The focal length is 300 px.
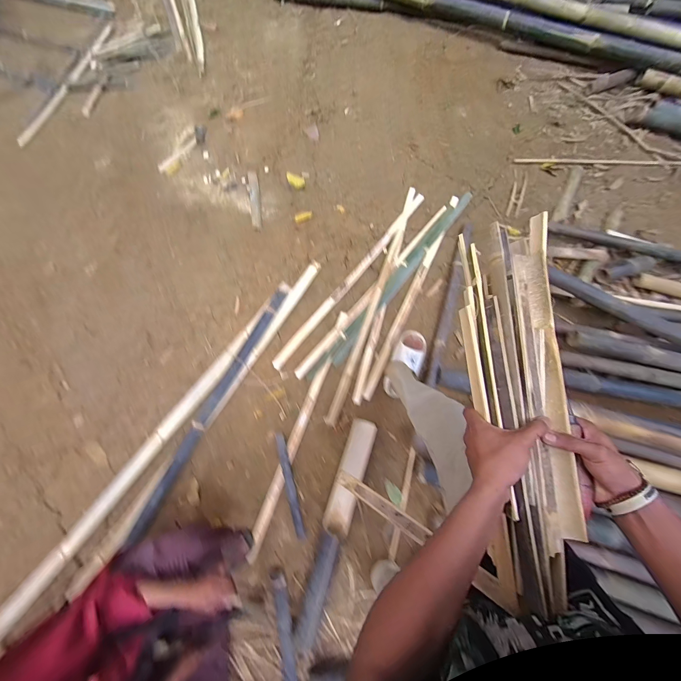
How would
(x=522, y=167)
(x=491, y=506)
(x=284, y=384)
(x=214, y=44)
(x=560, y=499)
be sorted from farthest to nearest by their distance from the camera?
(x=214, y=44) > (x=522, y=167) > (x=284, y=384) > (x=560, y=499) > (x=491, y=506)

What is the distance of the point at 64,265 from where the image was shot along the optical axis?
4.528 ft

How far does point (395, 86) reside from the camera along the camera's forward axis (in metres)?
1.603

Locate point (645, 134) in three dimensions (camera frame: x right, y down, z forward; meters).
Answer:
(1.558, -1.050, 1.511)

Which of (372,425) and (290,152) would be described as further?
(290,152)

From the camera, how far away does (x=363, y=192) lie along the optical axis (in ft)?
4.694

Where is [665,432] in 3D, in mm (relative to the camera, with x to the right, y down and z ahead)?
(1115, 314, 1016)

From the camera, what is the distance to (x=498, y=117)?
1553 mm

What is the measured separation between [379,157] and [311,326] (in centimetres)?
92.9

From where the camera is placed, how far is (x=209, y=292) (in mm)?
1340

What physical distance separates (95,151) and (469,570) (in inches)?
87.90

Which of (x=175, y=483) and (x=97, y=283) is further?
(x=97, y=283)

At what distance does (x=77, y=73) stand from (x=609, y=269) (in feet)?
9.562

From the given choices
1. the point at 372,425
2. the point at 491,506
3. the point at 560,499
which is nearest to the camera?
the point at 491,506

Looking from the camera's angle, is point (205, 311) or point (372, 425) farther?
point (205, 311)

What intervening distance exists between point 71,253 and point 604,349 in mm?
2338

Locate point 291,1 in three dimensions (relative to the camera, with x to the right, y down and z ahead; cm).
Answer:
(-30.5, -211.9, 185.2)

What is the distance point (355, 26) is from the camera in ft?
5.636

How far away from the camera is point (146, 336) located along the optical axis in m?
1.311

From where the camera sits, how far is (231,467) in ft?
4.035

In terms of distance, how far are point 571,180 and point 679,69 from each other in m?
0.835

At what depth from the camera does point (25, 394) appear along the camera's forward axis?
128.5cm

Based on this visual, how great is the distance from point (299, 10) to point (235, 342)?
7.071 feet
